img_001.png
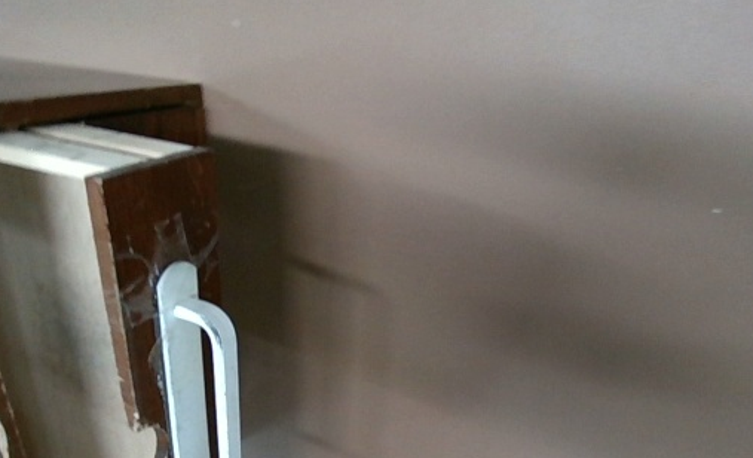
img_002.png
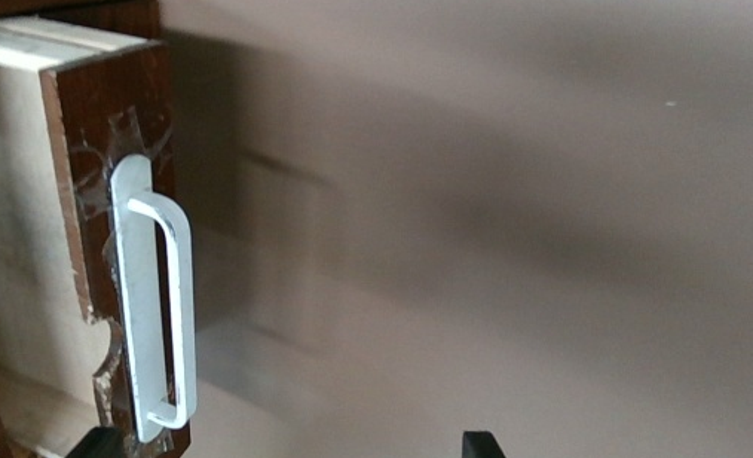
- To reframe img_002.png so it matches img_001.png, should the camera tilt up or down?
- up
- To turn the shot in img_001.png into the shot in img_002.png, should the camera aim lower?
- yes
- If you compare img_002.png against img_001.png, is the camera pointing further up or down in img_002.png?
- down
